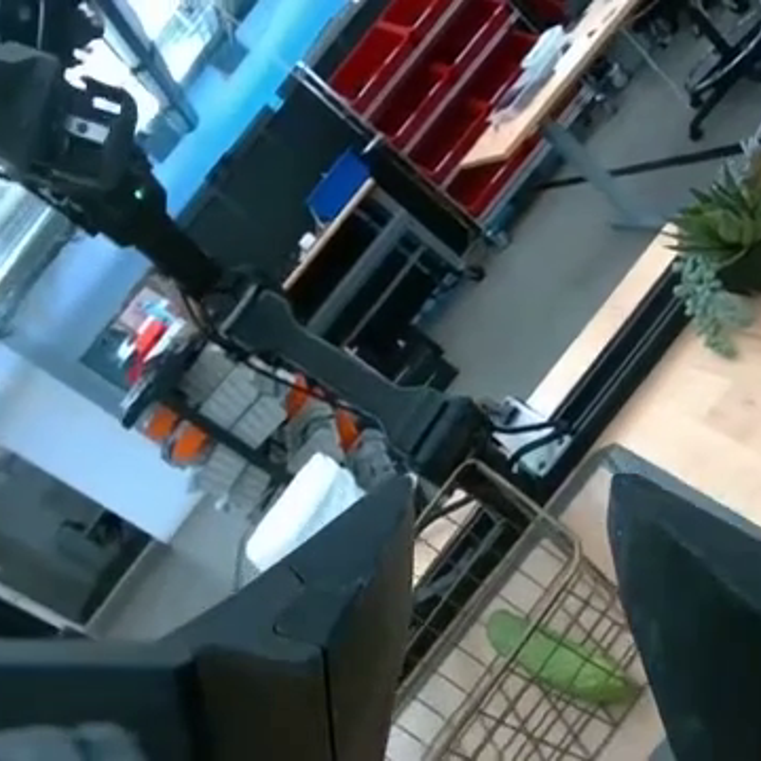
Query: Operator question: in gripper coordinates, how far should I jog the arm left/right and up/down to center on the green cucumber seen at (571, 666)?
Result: 7.7cm to the right and 29.1cm down
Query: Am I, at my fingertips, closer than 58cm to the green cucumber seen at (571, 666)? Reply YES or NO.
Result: YES
